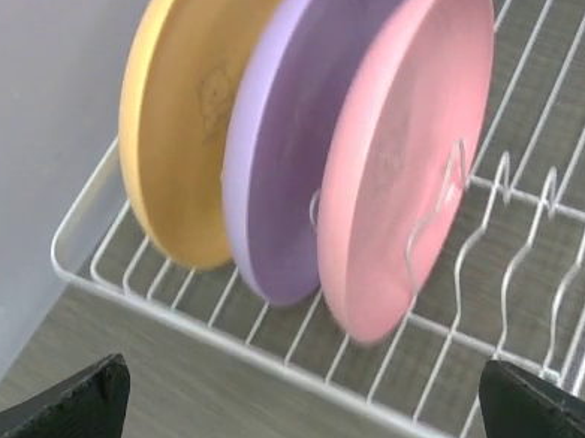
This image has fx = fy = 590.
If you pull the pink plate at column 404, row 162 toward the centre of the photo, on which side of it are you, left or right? left
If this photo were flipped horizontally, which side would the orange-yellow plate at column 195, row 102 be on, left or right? right
